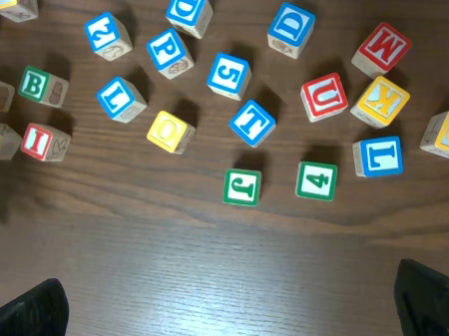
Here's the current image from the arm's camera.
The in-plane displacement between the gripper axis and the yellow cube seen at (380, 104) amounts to 12.9 cm to the right and 1.7 cm up.
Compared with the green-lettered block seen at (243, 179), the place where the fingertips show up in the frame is lower.
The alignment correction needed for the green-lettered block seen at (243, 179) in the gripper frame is 2.0 cm to the right and 4.8 cm down.
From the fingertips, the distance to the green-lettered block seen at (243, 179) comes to 19.2 cm.
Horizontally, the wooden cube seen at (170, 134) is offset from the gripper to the left.
